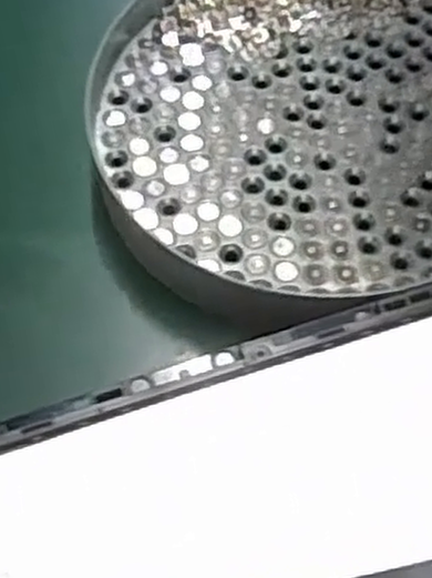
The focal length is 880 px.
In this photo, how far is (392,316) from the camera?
18.1 centimetres

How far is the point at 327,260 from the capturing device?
205 millimetres

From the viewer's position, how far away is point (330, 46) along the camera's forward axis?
238mm

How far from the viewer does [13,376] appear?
0.205 meters

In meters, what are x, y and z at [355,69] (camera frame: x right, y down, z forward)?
(0.036, -0.057, 0.235)

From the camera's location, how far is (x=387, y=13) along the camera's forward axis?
0.244m

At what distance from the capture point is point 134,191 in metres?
0.215

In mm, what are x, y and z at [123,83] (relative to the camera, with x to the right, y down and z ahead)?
(-24, -54, 233)

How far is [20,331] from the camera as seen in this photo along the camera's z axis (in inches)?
8.32

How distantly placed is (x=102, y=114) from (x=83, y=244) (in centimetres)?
3.4

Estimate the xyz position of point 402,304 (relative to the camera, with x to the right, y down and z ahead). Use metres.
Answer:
(0.038, 0.003, 0.182)

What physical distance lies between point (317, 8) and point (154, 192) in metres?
0.073

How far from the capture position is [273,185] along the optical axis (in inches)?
8.51

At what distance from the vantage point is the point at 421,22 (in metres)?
0.243
